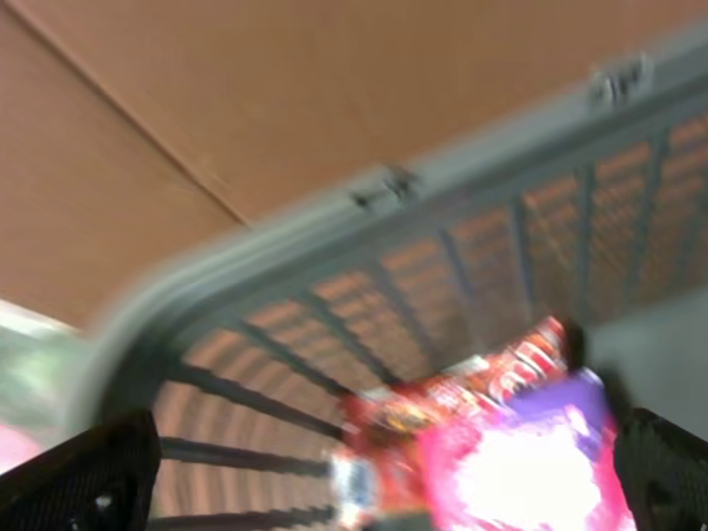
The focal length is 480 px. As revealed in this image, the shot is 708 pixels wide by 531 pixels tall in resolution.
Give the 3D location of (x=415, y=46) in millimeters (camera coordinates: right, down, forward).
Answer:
(43, -152, 329)

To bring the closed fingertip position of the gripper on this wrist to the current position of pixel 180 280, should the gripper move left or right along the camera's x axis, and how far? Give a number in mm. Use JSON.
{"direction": "left", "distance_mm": 79}

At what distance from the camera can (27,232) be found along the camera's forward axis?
0.392 metres

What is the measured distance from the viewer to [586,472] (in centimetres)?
29.1

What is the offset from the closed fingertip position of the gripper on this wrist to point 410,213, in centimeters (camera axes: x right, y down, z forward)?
(1.8, -5.5, 10.2)

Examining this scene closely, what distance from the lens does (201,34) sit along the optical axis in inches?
11.72

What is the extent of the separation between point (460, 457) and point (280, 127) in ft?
0.880

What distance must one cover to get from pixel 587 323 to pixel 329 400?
0.664 feet

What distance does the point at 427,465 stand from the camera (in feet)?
1.084

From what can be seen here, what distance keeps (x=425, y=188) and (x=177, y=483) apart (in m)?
0.184

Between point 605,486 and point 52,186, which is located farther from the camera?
point 52,186

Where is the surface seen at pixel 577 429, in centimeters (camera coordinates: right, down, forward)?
(14.6, 10.7, 30.2)

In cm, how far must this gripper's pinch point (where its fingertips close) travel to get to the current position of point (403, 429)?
25.8

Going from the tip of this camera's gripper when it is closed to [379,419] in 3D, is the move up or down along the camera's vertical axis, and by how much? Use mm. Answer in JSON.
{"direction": "down", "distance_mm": 75}

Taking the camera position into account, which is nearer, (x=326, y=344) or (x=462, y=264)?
(x=462, y=264)

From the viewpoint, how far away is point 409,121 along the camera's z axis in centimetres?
37.8

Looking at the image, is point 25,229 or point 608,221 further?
point 25,229

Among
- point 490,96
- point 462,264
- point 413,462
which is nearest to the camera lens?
point 462,264

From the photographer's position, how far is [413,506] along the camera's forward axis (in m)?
0.337

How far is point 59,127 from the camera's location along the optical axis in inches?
12.92

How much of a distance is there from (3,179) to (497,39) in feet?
1.193

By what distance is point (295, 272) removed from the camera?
21.0 cm

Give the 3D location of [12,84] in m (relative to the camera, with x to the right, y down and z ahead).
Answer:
(-0.205, -0.109, 0.300)

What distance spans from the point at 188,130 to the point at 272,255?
0.192 m

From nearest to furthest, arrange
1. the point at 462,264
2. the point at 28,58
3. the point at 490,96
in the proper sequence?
the point at 462,264 < the point at 28,58 < the point at 490,96

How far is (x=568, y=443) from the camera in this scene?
30.1 cm

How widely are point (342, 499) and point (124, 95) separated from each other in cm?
31.1
